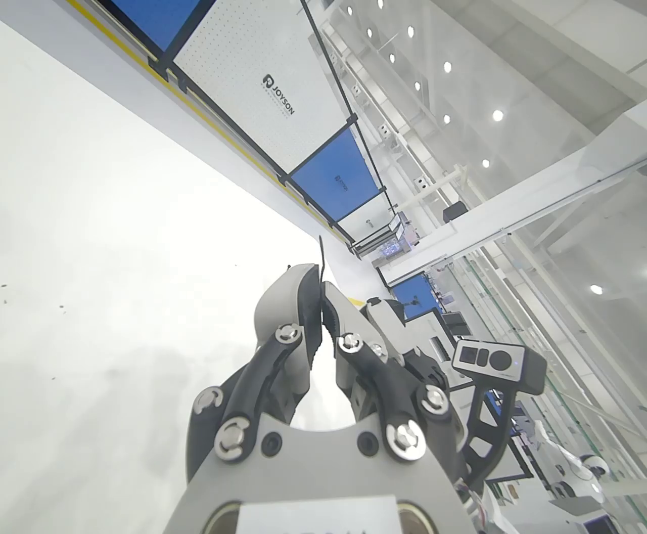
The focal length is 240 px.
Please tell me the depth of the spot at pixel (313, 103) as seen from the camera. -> 1.90 m or so.
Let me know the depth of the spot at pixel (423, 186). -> It's roughly 4.77 m from the lens.
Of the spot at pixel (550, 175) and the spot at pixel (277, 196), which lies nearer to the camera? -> Pretty sure it's the spot at pixel (277, 196).
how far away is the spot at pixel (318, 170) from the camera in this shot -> It's about 2.43 m away.
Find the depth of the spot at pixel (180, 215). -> The spot at pixel (180, 215) sits about 0.30 m away.
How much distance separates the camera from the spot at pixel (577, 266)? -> Looks like 3.57 m.
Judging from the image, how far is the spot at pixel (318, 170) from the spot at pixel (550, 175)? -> The distance is about 2.85 m.
